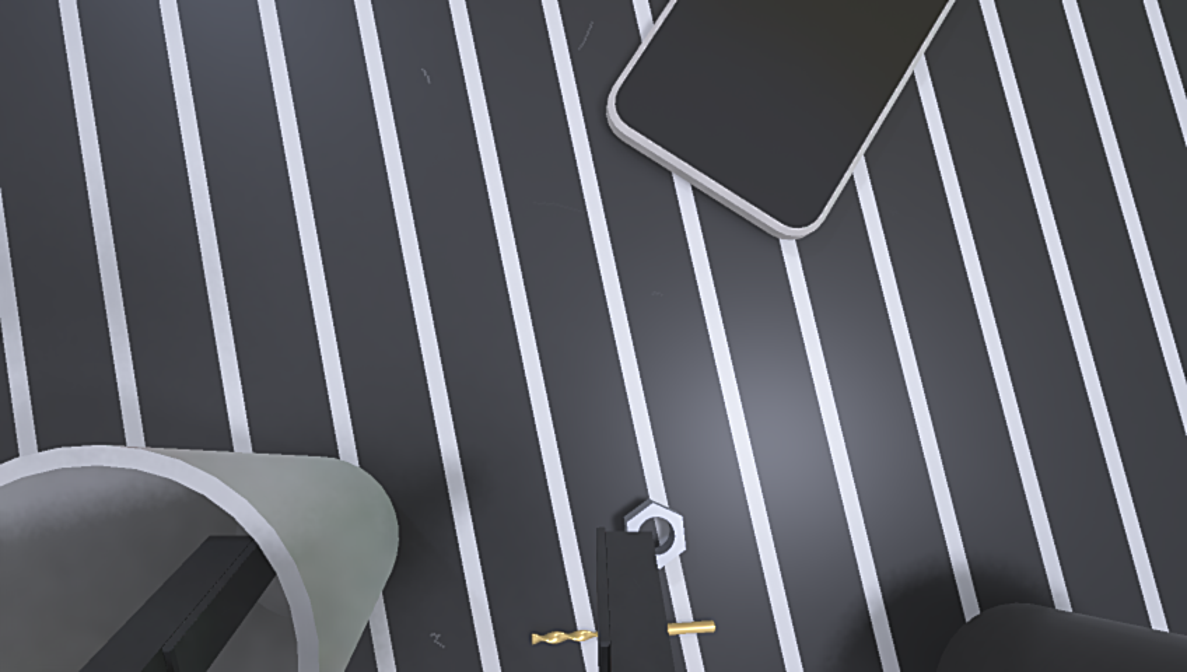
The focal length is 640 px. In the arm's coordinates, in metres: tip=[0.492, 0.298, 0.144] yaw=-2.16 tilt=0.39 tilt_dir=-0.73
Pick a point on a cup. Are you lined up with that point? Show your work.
Cup: pixel (150, 524)
Where the gripper would land: (480, 490)
Gap right in the image ~ -0.069 m
Gap up in the image ~ -0.001 m
Image right, in the arm's axes = (cos(yaw), sin(yaw)) = (cos(-2.16), sin(-2.16)) = (-0.556, -0.831)
Image up, in the arm's axes = (-sin(yaw), cos(yaw)) = (0.831, -0.556)
Move = gap right * image right + gap up * image up = -0.069 * (-0.556, -0.831) + (-0.001) * (0.831, -0.556) = (0.038, 0.058) m
New position = tip + move = (0.492, 0.298) + (0.038, 0.058) = (0.530, 0.356) m
Length of the move = sqrt(0.038**2 + 0.058**2) = 0.069 m
Lined up (within 0.02 m)? 0.069 >= 0.02, so no
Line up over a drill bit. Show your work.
Drill bit: pixel (588, 634)
Where the gripper would land: (480, 490)
Gap right in the image ~ 0.031 m
Gap up in the image ~ -0.041 m
Image right, in the arm's axes = (cos(yaw), sin(yaw)) = (cos(-2.16), sin(-2.16)) = (-0.556, -0.831)
Image up, in the arm's axes = (-sin(yaw), cos(yaw)) = (0.831, -0.556)
Move = gap right * image right + gap up * image up = 0.031 * (-0.556, -0.831) + (-0.041) * (0.831, -0.556) = (-0.051, -0.003) m
New position = tip + move = (0.492, 0.298) + (-0.051, -0.003) = (0.441, 0.295) m
Length of the move = sqrt((-0.051)**2 + (-0.003)**2) = 0.051 m
Lined up already (within 0.02 m)? 0.051 >= 0.02, so no
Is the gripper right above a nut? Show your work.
Nut: pixel (673, 522)
Where the gripper would land: (480, 490)
Gap right in the image ~ 0.056 m
Gap up in the image ~ -0.008 m
Image right, in the arm's axes = (cos(yaw), sin(yaw)) = (cos(-2.16), sin(-2.16)) = (-0.556, -0.831)
Image up, in the arm's axes = (-sin(yaw), cos(yaw)) = (0.831, -0.556)
Move = gap right * image right + gap up * image up = 0.056 * (-0.556, -0.831) + (-0.008) * (0.831, -0.556) = (-0.038, -0.042) m
New position = tip + move = (0.492, 0.298) + (-0.038, -0.042) = (0.454, 0.256) m
Length of the move = sqrt((-0.038)**2 + (-0.042)**2) = 0.057 m
Lined up (within 0.02 m)? 0.057 >= 0.02, so no
